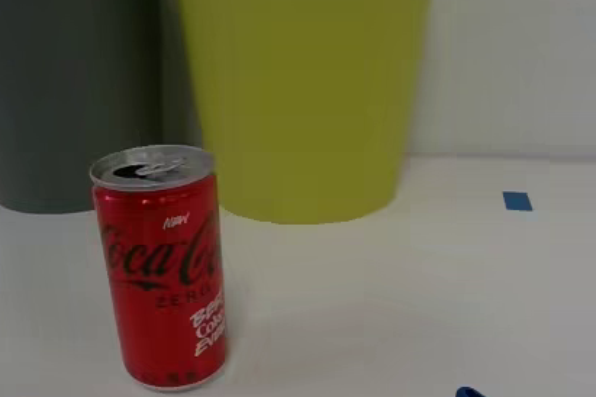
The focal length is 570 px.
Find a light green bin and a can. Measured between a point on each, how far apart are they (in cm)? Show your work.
Light green bin: pixel (308, 26), depth: about 34.9 cm
Can: pixel (161, 268), depth: about 22.9 cm
Gap in the image plane: about 16.2 cm
Depth gap = 34.9 - 22.9 = 12.0 cm
Total distance = sqrt(gap in the image plane^2 + depth gap^2) = sqrt(16.2^2 + 12.0^2) = 20.2 cm
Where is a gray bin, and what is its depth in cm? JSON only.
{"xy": [44, 42], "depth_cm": 39.6}
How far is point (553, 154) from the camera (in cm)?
53.1
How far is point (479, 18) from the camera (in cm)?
48.7
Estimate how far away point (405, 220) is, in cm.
42.4
